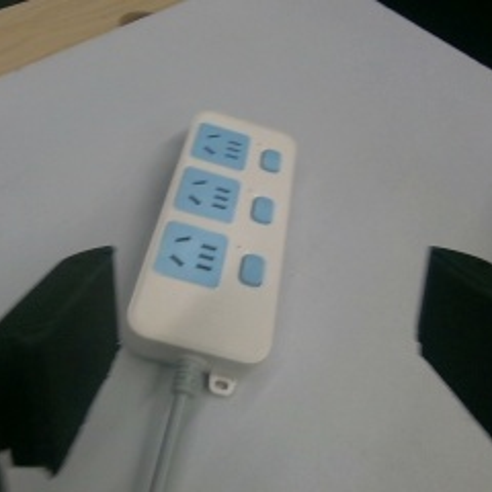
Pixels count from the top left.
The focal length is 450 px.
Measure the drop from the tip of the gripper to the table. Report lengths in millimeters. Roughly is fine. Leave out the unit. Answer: 132
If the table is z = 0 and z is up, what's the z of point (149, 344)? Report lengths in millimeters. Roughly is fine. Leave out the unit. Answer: 21
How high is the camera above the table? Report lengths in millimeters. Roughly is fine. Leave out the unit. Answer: 226
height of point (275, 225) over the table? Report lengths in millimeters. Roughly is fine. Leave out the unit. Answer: 29
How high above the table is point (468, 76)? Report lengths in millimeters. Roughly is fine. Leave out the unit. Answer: 0
